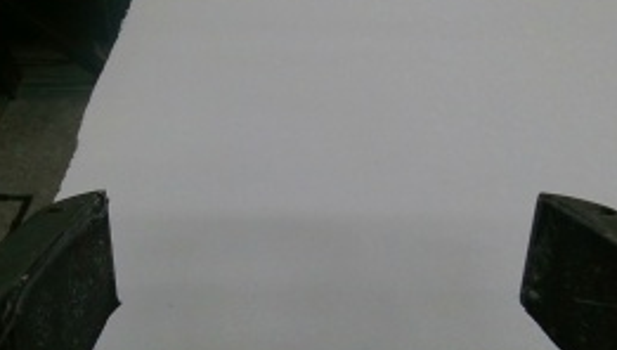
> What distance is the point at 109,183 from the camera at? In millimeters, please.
Approximately 173 mm.
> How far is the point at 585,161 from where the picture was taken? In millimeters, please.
Approximately 192 mm.
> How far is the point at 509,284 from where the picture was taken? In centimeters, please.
Approximately 15.0 cm.
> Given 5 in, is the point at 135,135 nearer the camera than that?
Nope.
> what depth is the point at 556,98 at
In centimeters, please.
Approximately 22.0 cm.
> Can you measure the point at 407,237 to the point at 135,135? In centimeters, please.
Approximately 10.6 cm.
